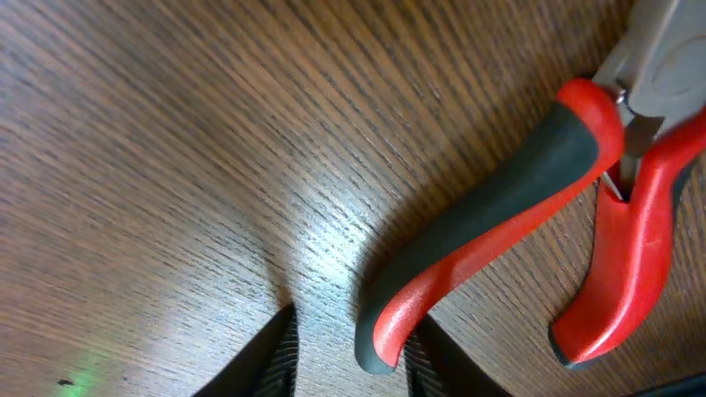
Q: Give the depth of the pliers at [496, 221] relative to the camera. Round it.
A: about 7 centimeters
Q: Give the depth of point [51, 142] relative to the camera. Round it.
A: about 6 centimeters
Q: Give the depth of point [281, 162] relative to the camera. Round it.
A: about 7 centimeters
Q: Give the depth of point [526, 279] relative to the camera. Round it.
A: about 9 centimeters
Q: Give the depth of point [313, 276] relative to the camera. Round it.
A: about 9 centimeters
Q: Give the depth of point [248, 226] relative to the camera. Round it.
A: about 8 centimeters
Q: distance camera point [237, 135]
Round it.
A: about 6 centimeters
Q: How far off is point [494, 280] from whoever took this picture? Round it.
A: about 9 centimeters
